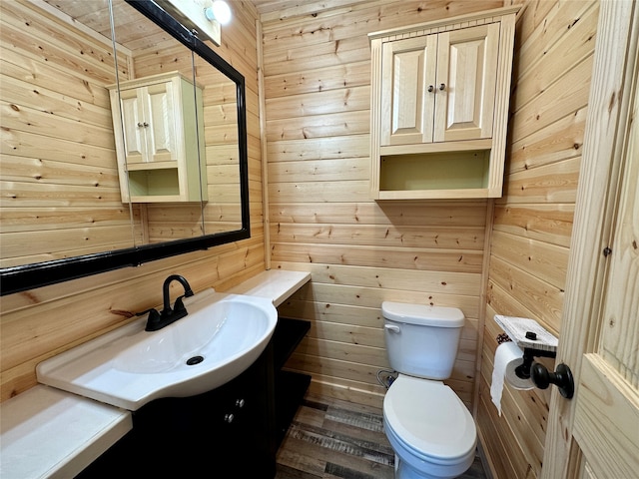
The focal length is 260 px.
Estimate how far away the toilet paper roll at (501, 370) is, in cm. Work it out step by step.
Opposite edges: (511, 341), (500, 415)
Real size ≈ 24.8 cm
Size in pixels = √((511 − 500)² + (415 − 341)²) = 75 px
Depth = focal length × real size / size in pixels = 260 × 24.8 / 75 = 86.0 cm
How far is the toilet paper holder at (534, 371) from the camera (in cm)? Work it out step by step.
Opposite edges: (495, 315), (571, 399)
Real size ≈ 33.5 cm
Size in pixels = √((571 − 495)² + (399 − 315)²) = 113 px
Depth = focal length × real size / size in pixels = 260 × 33.5 / 113 = 77.1 cm
